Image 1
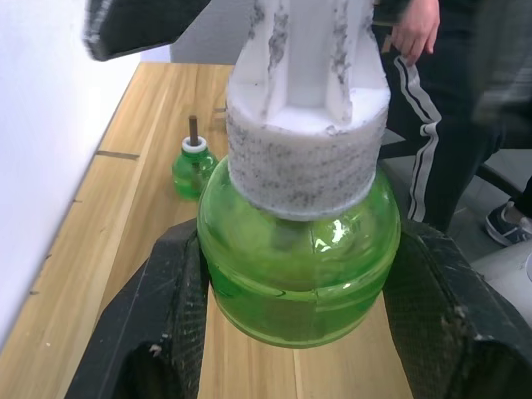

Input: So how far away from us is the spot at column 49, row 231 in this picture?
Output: ~314 mm
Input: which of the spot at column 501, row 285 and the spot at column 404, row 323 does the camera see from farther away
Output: The spot at column 501, row 285
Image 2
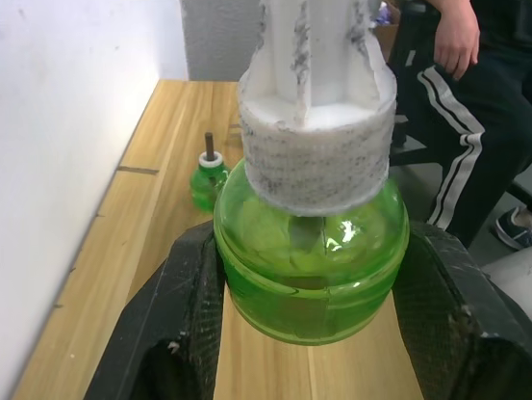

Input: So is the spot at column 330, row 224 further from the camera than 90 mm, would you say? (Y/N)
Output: N
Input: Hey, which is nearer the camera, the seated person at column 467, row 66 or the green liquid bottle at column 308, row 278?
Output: The green liquid bottle
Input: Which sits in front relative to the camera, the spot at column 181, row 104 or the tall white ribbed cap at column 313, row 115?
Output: The tall white ribbed cap at column 313, row 115
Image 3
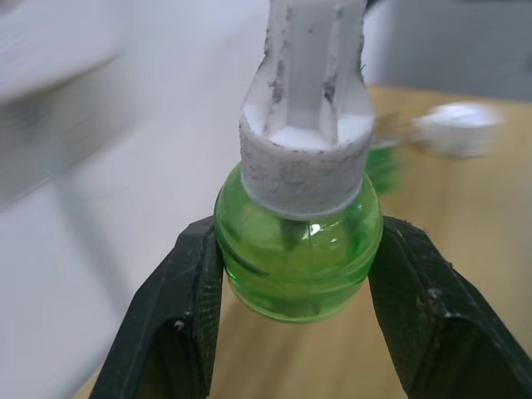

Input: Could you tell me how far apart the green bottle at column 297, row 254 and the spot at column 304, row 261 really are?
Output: ~2 mm
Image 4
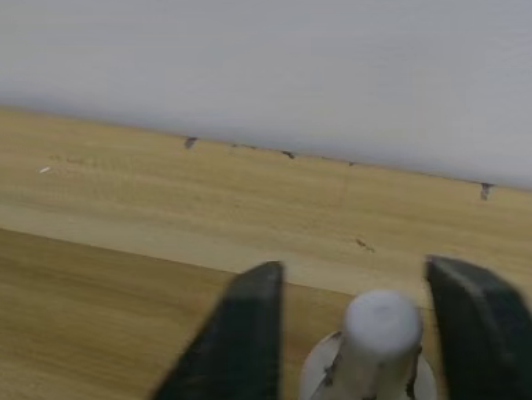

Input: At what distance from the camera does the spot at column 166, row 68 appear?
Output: ~187 mm
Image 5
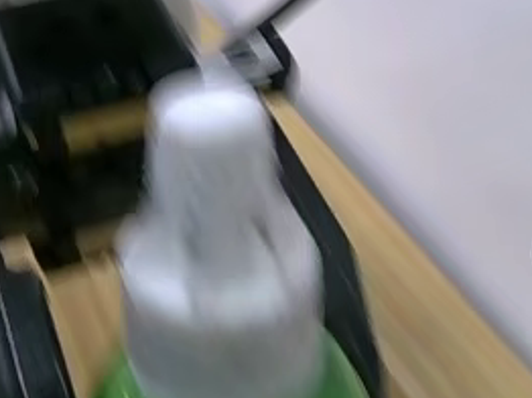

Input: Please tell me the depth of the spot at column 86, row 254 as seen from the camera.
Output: ~168 mm
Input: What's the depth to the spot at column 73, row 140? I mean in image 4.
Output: ~199 mm
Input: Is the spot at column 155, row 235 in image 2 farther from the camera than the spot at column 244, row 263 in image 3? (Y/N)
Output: Y
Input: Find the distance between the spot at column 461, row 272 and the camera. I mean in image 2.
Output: ~67 mm
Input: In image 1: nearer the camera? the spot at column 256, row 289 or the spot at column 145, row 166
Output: The spot at column 256, row 289
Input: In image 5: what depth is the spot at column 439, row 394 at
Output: ~365 mm
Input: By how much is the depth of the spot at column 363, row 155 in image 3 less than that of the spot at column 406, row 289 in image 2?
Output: 20 mm
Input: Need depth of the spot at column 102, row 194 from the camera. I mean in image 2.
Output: ~379 mm
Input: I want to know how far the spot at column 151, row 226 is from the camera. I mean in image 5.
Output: ~101 mm
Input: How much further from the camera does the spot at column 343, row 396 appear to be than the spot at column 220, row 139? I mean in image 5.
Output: ~29 mm
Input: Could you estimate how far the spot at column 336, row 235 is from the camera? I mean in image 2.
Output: ~68 mm
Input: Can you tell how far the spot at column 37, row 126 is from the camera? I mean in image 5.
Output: ~144 mm
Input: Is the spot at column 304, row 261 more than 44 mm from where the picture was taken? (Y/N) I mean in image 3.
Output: Y
